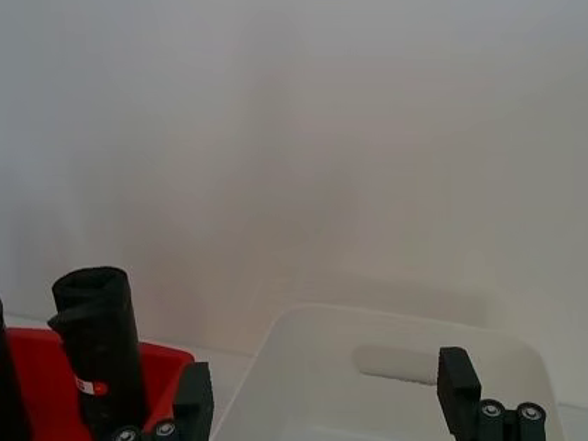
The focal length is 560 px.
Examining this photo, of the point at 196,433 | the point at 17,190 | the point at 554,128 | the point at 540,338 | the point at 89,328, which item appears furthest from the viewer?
the point at 17,190

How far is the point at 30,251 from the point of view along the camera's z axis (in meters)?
0.567

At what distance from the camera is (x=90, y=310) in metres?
0.354

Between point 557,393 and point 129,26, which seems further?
point 557,393

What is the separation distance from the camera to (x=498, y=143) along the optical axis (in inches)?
16.30

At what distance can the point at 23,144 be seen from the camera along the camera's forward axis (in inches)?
20.29

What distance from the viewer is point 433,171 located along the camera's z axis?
43.5 cm

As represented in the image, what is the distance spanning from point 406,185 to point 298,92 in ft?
0.376

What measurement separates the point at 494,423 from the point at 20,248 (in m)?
0.539

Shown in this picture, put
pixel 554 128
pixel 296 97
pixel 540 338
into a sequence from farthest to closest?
pixel 540 338
pixel 296 97
pixel 554 128

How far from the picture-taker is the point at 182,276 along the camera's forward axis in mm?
537

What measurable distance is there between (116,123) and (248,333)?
23.3cm

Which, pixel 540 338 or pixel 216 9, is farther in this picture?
pixel 540 338

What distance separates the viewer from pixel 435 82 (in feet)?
1.335

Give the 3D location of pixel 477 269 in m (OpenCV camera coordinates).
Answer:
(0.154, 0.041, 0.462)

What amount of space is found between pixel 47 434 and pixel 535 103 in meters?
0.460

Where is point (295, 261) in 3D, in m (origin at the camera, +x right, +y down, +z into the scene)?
(0.002, 0.036, 0.501)

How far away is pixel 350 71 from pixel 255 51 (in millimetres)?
76

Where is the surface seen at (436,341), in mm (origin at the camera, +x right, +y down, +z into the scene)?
(107, 91, 417)

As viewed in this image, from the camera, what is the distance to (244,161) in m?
0.472

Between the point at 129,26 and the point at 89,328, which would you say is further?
the point at 129,26

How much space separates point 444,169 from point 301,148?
117 mm

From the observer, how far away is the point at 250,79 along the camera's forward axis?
0.441 m
